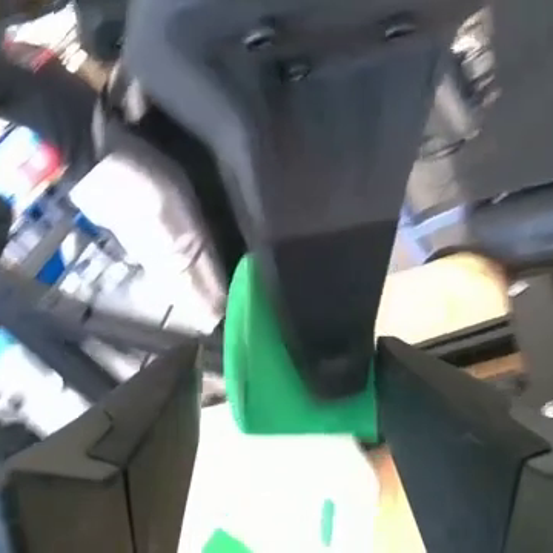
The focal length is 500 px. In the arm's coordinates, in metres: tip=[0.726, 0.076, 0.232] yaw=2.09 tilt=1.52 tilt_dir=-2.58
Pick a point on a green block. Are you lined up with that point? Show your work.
Green block: pixel (258, 377)
Going straight down, the gripper lands at: (300, 359)
Offset right in the image ≈ -0.010 m
Offset up in the image ≈ 0.001 m
Image right, in the arm's axes = (cos(yaw), sin(yaw)) = (cos(2.09), sin(2.09)) = (-0.496, 0.868)
Image up, in the arm's axes = (-sin(yaw), cos(yaw)) = (-0.868, -0.496)
Move = offset right * image right + offset up * image up = -0.010 * (-0.496, 0.868) + 0.001 * (-0.868, -0.496) = (0.004, -0.009) m
New position = tip + move = (0.726, 0.076) + (0.004, -0.009) = (0.730, 0.067) m
Distance to move = sqrt(0.004^2 + (-0.009)^2) = 0.010 m
Lined up (within 0.02 m)? 0.010 < 0.02, so yes
